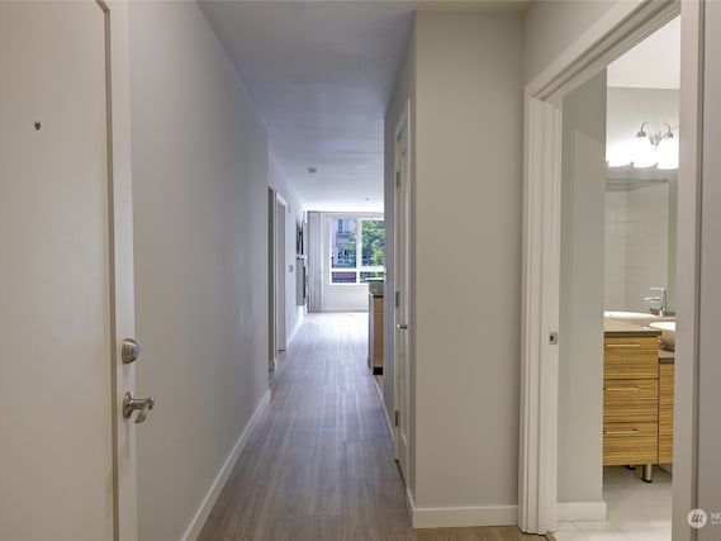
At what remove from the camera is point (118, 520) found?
108 centimetres

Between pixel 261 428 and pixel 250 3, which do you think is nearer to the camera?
pixel 250 3

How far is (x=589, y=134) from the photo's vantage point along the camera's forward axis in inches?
87.4

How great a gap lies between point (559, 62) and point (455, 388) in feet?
4.76

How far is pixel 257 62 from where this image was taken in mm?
2766

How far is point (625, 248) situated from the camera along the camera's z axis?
10.3 ft

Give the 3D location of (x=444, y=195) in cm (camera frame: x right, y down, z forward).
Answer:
(39, -35, 220)

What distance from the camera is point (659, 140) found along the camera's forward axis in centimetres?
302

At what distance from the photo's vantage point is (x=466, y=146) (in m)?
2.19

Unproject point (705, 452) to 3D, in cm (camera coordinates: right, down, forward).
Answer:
(78, 41, 105)

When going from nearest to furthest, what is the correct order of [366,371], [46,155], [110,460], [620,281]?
1. [46,155]
2. [110,460]
3. [620,281]
4. [366,371]

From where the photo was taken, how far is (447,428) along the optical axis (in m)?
2.23

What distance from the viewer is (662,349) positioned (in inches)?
104

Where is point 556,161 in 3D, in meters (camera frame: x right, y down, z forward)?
(0.87, -0.48, 2.09)

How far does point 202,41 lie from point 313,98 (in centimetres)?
122

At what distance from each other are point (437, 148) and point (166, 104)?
1.15 meters

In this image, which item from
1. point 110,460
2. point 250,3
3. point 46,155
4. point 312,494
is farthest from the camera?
point 312,494

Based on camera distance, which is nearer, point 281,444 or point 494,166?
point 494,166

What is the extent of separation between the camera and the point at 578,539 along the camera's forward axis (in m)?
2.14

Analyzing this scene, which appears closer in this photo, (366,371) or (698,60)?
(698,60)

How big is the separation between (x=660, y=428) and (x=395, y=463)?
1.52 metres

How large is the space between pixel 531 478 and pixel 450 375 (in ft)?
1.92

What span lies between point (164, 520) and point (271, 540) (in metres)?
0.59
